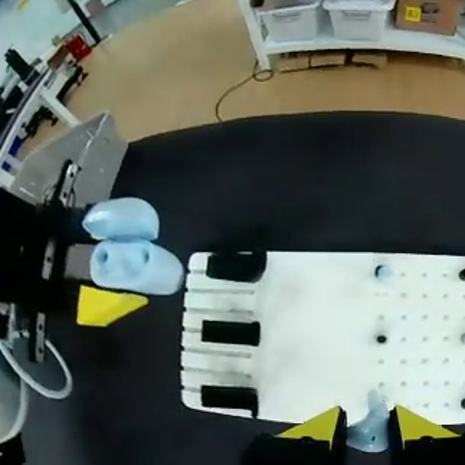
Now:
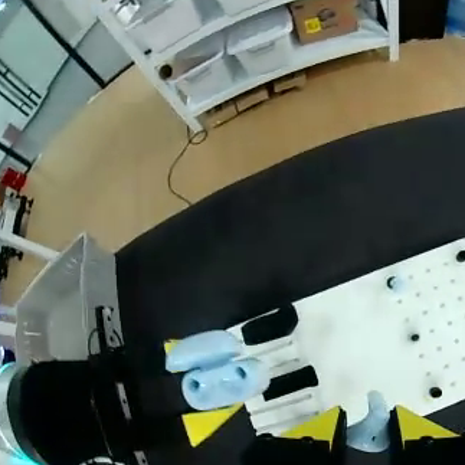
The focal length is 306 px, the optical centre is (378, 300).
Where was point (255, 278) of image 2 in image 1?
[245, 214]
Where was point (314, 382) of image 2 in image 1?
[255, 342]
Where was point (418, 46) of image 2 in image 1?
out of view
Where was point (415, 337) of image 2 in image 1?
[382, 339]
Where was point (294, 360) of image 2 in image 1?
[248, 312]
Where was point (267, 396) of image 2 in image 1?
[203, 337]
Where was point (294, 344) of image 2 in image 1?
[254, 295]
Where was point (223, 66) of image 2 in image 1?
[314, 18]
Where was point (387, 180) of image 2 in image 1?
[420, 169]
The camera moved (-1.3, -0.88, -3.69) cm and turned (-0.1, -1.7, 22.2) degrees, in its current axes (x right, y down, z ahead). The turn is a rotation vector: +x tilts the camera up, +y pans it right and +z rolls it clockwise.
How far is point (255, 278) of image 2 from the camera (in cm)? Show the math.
In image 1: (245, 214)
Lens distortion: too large to triangulate
Depth by eye ≈ 33.3 cm
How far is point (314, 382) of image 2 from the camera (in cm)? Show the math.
In image 1: (255, 342)
Lens distortion: too large to triangulate
Depth by eye ≈ 26.9 cm
